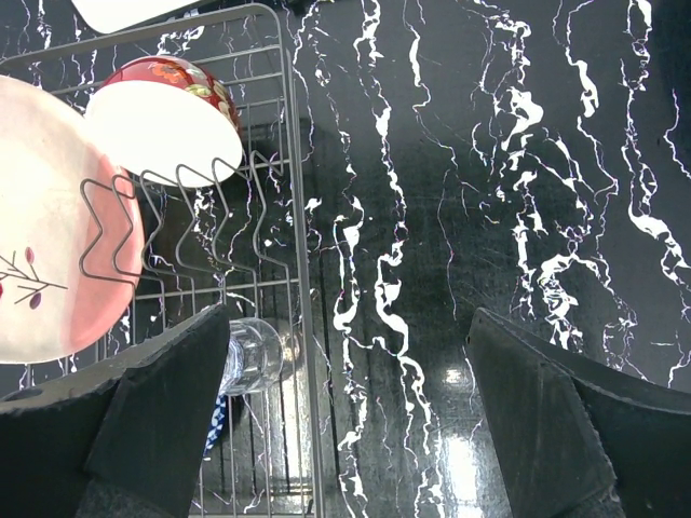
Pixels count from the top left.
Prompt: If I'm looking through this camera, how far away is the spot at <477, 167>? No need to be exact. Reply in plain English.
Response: The distance from the camera to the spot at <477, 167> is 37 cm.

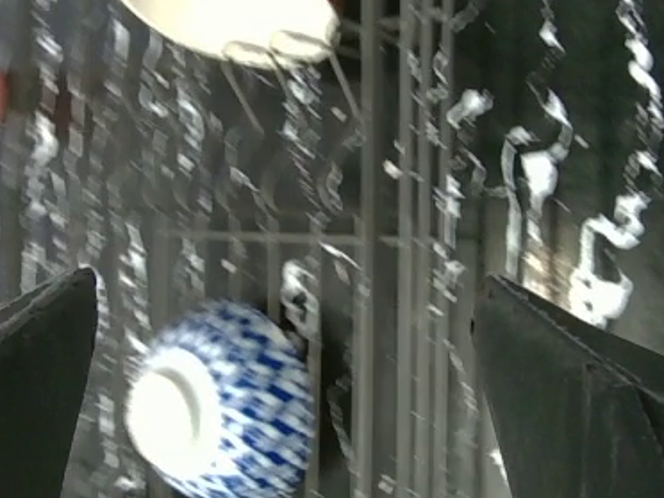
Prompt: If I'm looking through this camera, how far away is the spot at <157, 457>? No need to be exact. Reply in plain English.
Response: The distance from the camera to the spot at <157, 457> is 38 cm.

